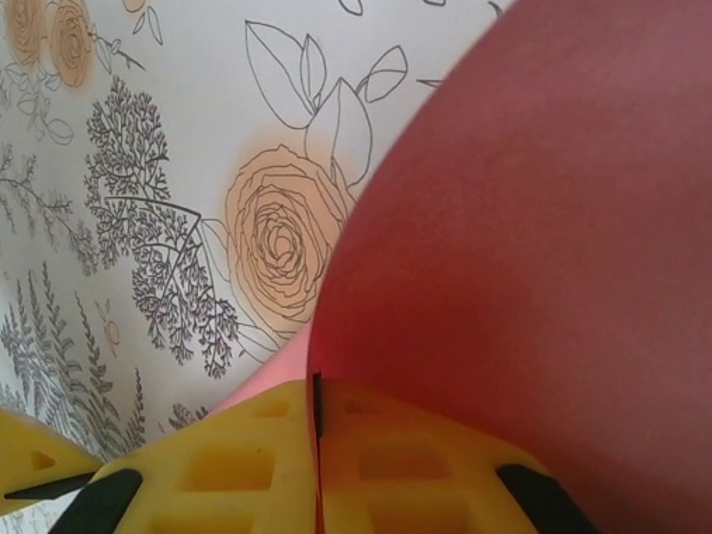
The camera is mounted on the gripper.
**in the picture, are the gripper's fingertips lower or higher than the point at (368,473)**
higher

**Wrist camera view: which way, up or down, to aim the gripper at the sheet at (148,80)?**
up

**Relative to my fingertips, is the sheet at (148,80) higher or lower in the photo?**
higher

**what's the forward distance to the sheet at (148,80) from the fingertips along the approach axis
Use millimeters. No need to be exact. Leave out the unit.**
68

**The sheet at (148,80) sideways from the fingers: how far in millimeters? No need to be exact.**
left 41

